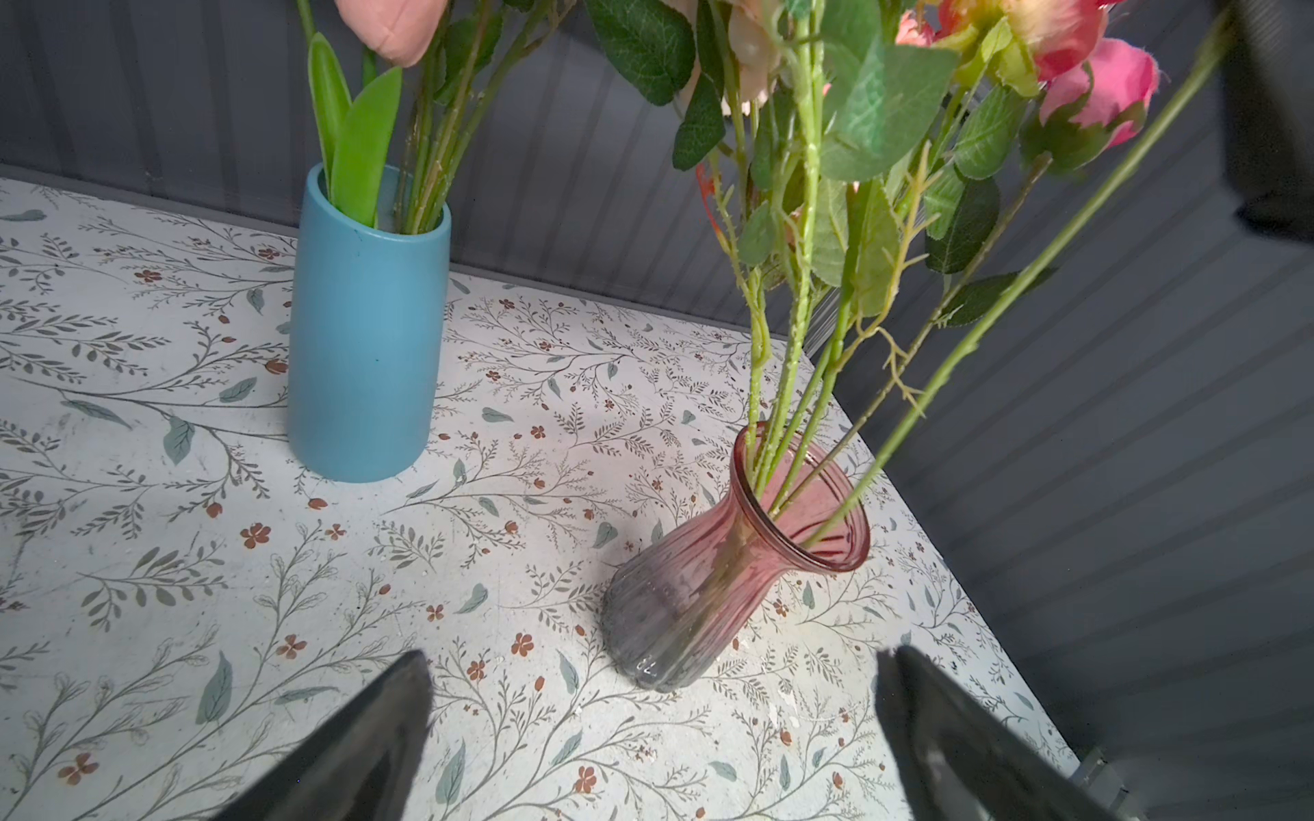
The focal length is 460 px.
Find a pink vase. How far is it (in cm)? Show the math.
Position in the image: (690, 588)
Edge pixels: (637, 682), (832, 462)
Size in pixels = √((832 - 637)² + (682 - 462)²) = 294 px
True size ≈ 21.3 cm
Depth = focal length · true size / size in pixels = 460 · 21.3 / 294 = 33.3 cm
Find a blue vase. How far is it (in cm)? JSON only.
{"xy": [371, 278], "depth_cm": 25.3}
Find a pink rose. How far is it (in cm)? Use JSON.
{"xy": [1124, 70], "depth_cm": 23.1}
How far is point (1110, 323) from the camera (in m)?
0.607
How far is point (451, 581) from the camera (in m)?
0.358
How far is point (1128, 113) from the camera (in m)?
0.230
